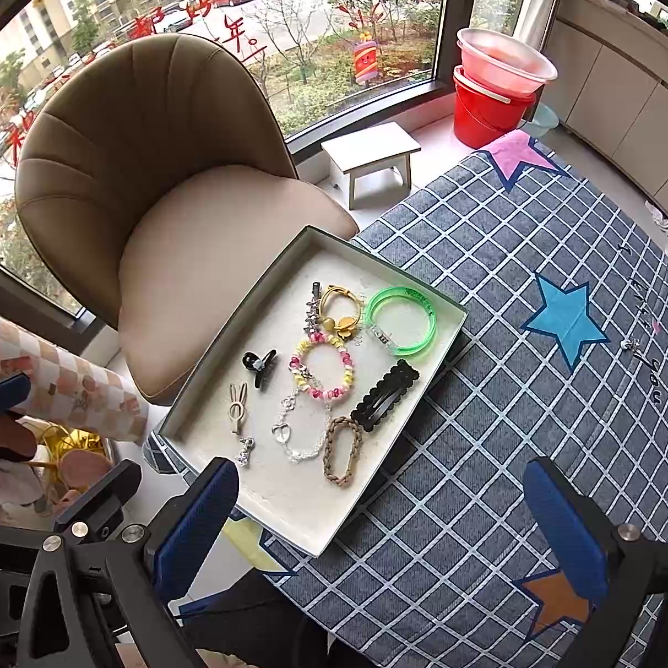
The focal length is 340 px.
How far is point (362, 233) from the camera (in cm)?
40.8
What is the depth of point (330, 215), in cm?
56.3
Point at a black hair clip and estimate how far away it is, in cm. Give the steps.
Position in the image: (402, 374)
Edges: (359, 423), (410, 366)
Apparent size = √((410 − 359)² + (423 − 366)²) = 76 px
Physical size ≈ 8.0 cm
Depth = focal length × physical size ÷ apparent size = 340 × 8.0 ÷ 76 = 35.8 cm
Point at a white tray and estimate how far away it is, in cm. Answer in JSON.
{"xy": [292, 499], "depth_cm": 32.1}
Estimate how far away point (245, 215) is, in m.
0.563
